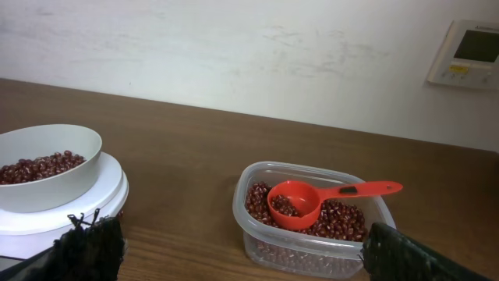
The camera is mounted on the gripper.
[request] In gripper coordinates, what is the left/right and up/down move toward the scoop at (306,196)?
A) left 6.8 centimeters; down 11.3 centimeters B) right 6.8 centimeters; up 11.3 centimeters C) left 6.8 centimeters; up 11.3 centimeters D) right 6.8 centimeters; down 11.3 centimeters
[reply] D
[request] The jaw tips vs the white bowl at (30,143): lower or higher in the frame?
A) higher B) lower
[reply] B
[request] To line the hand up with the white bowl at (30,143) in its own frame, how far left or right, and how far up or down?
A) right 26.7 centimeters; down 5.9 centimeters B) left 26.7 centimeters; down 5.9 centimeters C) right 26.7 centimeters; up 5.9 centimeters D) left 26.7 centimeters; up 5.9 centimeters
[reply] B
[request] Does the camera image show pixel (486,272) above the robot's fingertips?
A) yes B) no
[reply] B
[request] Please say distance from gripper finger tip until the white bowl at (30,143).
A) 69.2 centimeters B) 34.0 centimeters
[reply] B
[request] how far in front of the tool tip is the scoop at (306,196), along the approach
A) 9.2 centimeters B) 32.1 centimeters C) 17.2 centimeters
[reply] C
